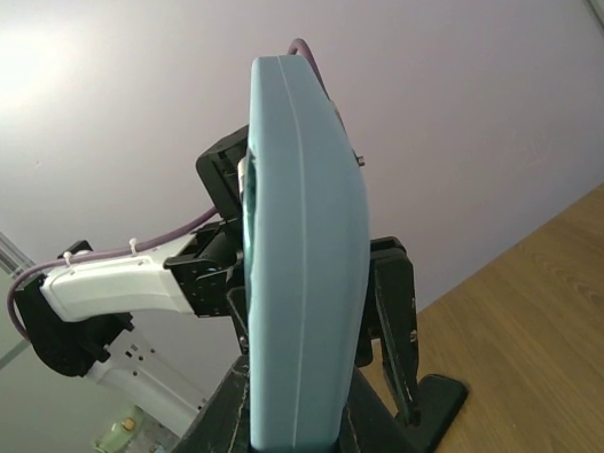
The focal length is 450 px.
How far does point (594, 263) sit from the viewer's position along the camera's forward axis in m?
0.60

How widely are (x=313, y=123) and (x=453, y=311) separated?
0.71 m

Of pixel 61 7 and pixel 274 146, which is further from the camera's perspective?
pixel 61 7

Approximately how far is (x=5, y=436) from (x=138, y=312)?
1.451 feet

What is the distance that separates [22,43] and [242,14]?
0.34 metres

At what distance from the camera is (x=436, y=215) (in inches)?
31.02

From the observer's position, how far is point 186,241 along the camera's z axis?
39.3 cm

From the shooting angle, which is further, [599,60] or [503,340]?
[599,60]

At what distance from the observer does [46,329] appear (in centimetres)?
44.8

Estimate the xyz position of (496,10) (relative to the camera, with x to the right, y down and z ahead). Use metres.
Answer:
(0.302, -0.334, 0.694)

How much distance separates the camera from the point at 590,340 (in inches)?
20.09

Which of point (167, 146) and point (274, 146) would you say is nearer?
point (274, 146)

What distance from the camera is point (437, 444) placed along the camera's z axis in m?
0.53

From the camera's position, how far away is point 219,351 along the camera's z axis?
0.86 meters

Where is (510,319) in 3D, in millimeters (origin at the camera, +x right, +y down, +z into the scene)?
(286, 127, 619)

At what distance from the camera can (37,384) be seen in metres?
0.90

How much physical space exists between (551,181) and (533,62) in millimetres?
203
